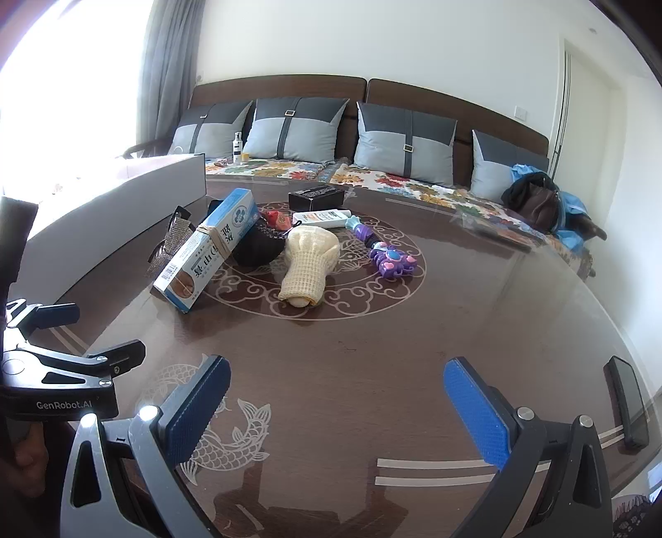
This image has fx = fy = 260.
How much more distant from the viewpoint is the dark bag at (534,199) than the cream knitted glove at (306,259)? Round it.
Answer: Approximately 27 inches.
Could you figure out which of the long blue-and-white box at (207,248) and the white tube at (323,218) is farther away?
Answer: That would be the white tube.
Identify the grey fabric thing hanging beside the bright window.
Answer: It is a curtain.
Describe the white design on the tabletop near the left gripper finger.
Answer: It is a fish drawn in white lines, with scales and a fanned tail.
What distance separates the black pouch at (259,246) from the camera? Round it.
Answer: 11 inches or so.
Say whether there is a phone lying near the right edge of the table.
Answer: Yes, there is.
